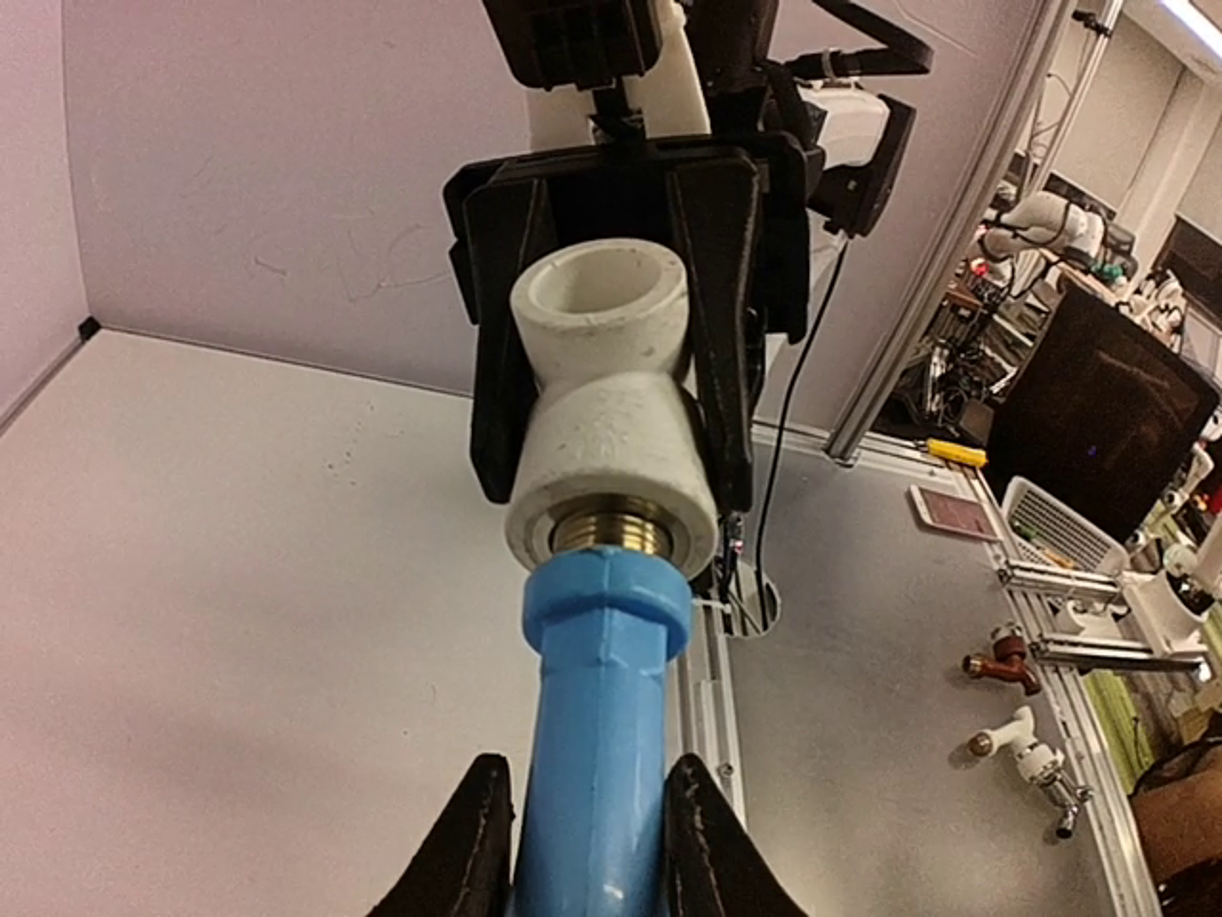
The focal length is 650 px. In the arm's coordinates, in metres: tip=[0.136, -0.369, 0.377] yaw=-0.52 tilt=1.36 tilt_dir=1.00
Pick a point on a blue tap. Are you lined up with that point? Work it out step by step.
Blue tap: pixel (608, 755)
Spot straight below the gripper: (596, 775)
Error right in the image ≈ -0.003 m
Error up in the image ≈ -0.005 m, ignoring height (the point only appears above the landing spot because of the viewpoint)
Image right, in the arm's axes = (cos(yaw), sin(yaw)) = (cos(-0.52), sin(-0.52)) = (0.868, -0.497)
Image up, in the arm's axes = (-sin(yaw), cos(yaw)) = (0.497, 0.868)
Move = error right · image right + error up · image up = -0.003 · (0.868, -0.497) + (-0.005) · (0.497, 0.868) = (-0.005, -0.003) m
Goal = tip + move = (0.136, -0.369) + (-0.005, -0.003) = (0.131, -0.372) m
Distance to move = √((-0.005)² + (-0.003)²) = 0.006 m
Lined up (within 0.02 m)? 0.006 < 0.02, so yes
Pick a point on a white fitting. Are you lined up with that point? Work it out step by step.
White fitting: pixel (602, 440)
Spot straight below the gripper: (596, 775)
Error right in the image ≈ -0.008 m
Error up in the image ≈ 0.042 m
Image right, in the arm's axes = (cos(yaw), sin(yaw)) = (cos(-0.52), sin(-0.52)) = (0.868, -0.497)
Image up, in the arm's axes = (-sin(yaw), cos(yaw)) = (0.497, 0.868)
Move = error right · image right + error up · image up = -0.008 · (0.868, -0.497) + 0.042 · (0.497, 0.868) = (0.014, 0.040) m
Goal = tip + move = (0.136, -0.369) + (0.014, 0.040) = (0.150, -0.329) m
Distance to move = √(0.014² + 0.040²) = 0.042 m
Lined up (within 0.02 m)? 0.042 ≥ 0.02, so no
